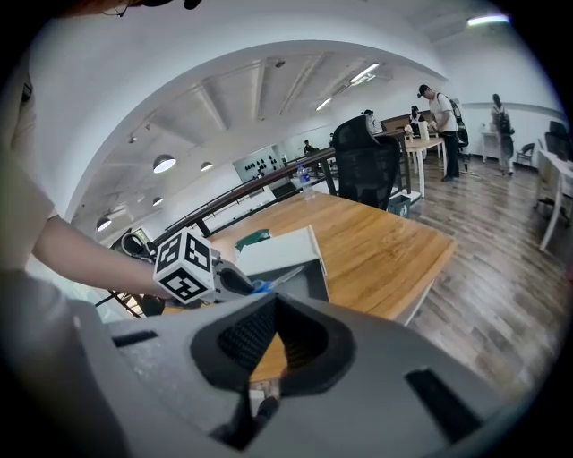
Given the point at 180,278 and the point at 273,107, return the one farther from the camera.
The point at 273,107 is the more distant one.
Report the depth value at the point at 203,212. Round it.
That's 111 cm.
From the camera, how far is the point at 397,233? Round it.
Its depth is about 33 cm.
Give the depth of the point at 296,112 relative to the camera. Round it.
I'd say 491 cm.
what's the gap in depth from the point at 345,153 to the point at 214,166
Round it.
The gap is 443 cm.
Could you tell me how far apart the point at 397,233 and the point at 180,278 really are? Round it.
Roughly 52 cm.
